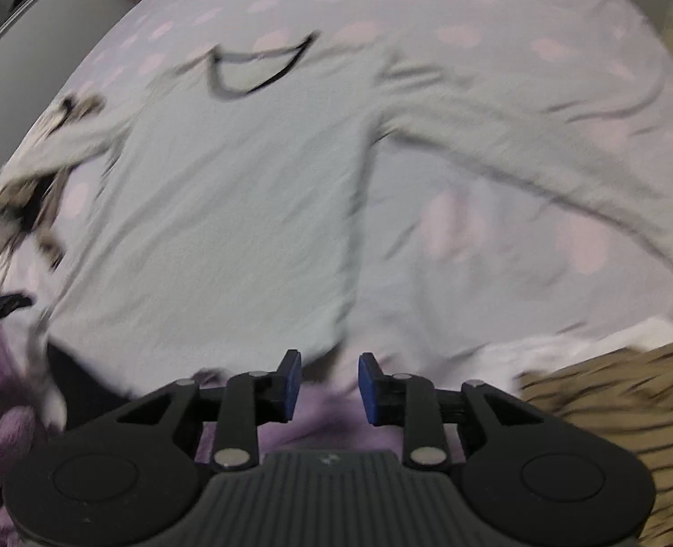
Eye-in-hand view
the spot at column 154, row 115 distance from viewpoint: 44.5 cm
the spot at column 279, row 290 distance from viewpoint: 31.0 cm
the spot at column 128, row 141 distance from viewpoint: 44.0 cm
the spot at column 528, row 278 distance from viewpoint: 26.9 cm
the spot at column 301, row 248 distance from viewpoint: 31.8 cm
